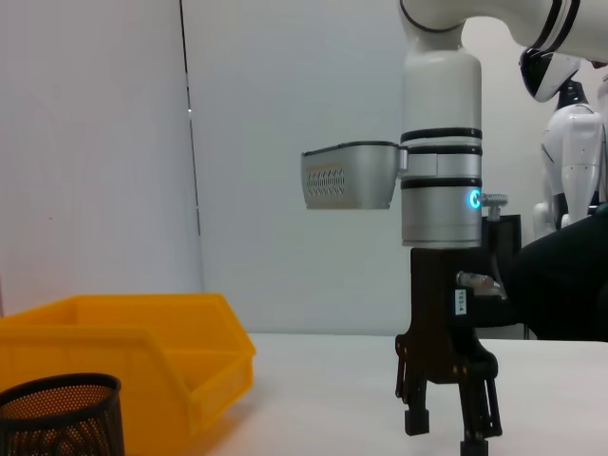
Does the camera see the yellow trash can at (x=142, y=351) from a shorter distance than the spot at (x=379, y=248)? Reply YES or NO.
YES

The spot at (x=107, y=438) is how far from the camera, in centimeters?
36.3 centimeters

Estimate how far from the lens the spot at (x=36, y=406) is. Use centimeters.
40.2 centimeters

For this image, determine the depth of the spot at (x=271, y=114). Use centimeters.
87.1 centimeters

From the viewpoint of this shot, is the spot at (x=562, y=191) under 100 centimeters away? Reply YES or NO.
NO

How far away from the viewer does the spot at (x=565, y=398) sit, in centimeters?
57.6 centimeters

